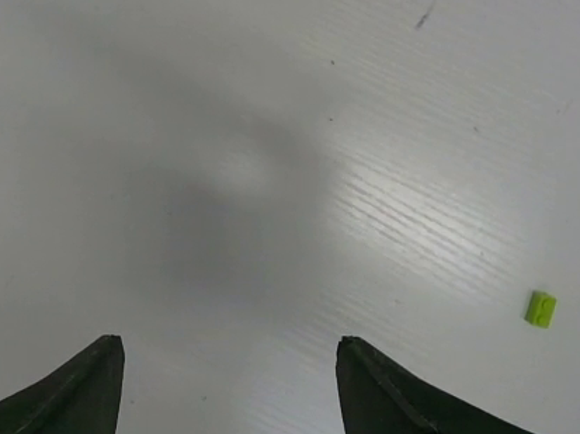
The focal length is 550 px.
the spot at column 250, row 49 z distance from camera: 272 mm.
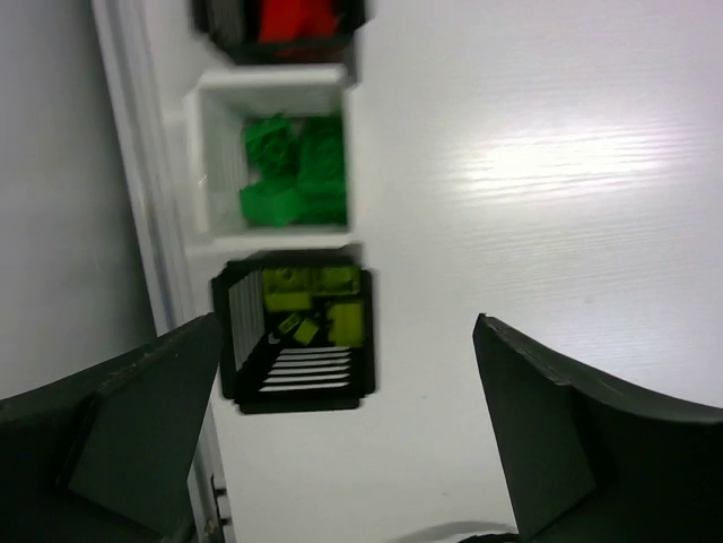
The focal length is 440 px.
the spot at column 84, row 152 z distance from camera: 343 mm.
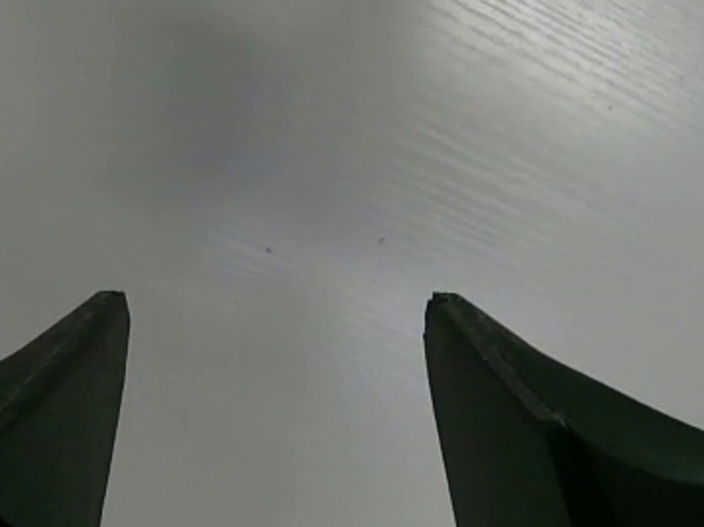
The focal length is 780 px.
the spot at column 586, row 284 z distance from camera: 289 mm.
